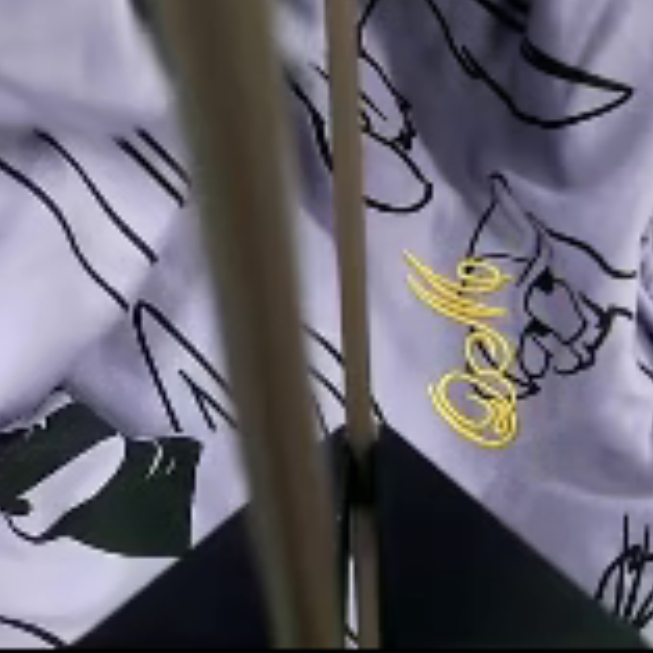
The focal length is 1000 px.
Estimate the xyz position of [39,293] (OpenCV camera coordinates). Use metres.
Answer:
(-0.067, -0.008, 0.234)

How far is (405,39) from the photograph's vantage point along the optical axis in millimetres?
294

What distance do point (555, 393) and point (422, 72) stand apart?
4.01 inches

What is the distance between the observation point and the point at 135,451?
235 mm

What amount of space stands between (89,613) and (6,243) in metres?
0.093

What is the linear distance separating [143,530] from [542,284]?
129 millimetres

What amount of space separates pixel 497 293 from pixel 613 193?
0.049 meters

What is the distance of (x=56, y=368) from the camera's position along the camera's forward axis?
0.232 m

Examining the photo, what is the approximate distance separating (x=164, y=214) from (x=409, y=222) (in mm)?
72

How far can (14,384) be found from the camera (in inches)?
8.84

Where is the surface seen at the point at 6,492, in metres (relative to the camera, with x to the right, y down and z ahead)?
(-0.072, 0.038, 0.227)

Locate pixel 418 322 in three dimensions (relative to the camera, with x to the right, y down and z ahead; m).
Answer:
(0.027, -0.001, 0.294)

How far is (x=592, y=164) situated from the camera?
26.0cm

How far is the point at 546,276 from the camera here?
280 millimetres

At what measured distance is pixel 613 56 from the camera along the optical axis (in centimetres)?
26.3

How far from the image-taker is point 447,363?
298 mm

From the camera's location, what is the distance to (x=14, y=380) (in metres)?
0.225

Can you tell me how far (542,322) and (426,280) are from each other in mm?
36
